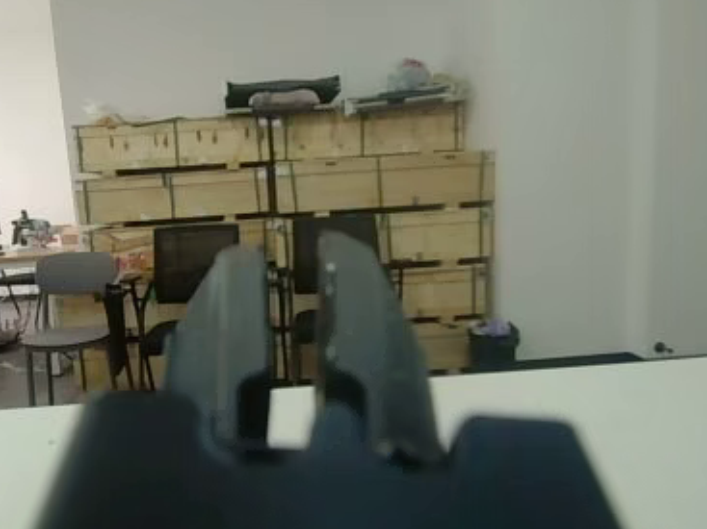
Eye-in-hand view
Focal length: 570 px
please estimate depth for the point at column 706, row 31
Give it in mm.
2546 mm.
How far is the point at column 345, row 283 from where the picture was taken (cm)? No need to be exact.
10 cm.
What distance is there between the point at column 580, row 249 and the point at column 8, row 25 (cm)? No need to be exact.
449 cm.
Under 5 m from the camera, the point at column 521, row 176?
Yes.
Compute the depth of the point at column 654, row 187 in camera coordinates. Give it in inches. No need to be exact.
104 in.
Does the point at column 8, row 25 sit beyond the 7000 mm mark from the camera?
No.
